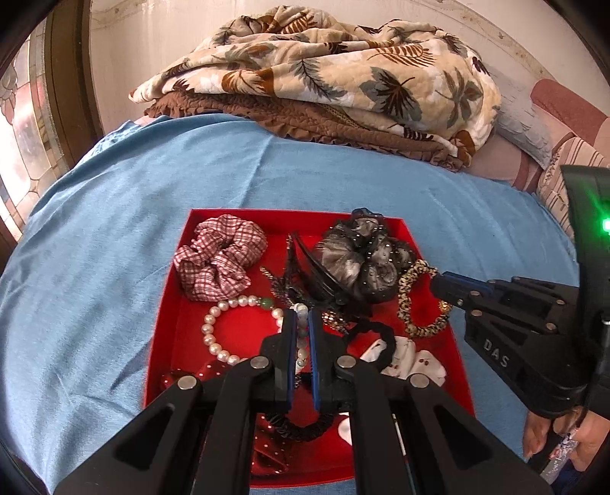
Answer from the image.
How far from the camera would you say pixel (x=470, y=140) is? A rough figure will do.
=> 43 cm
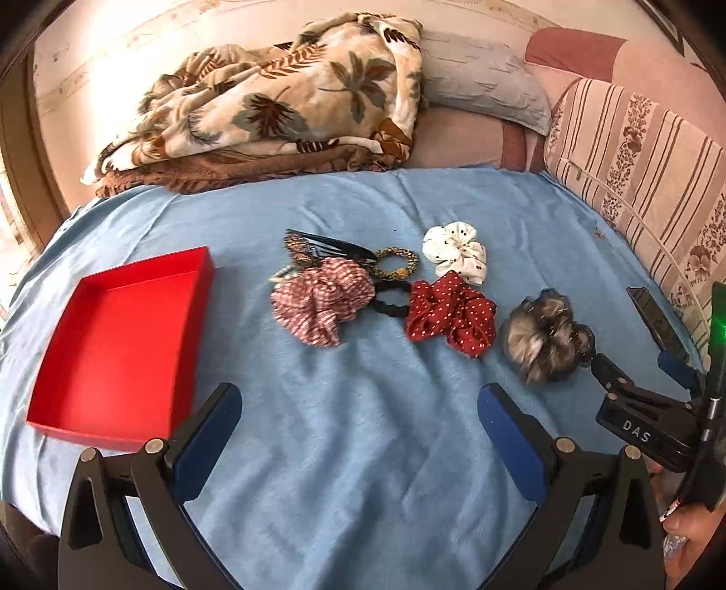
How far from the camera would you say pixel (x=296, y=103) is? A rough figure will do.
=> 41 cm
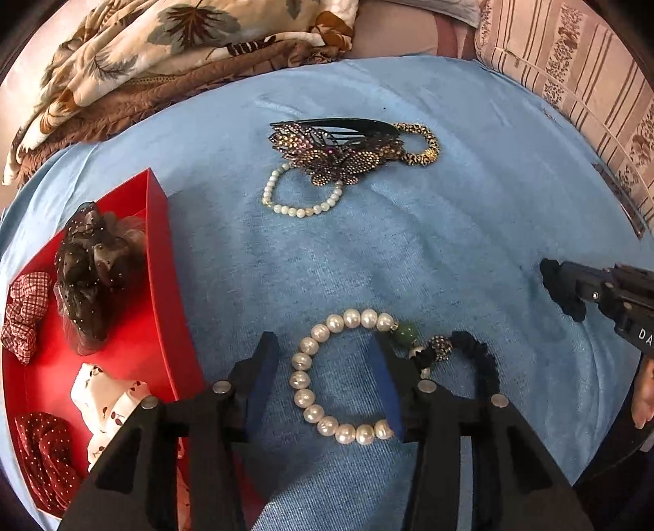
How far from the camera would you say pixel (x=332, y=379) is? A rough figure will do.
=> 12 cm
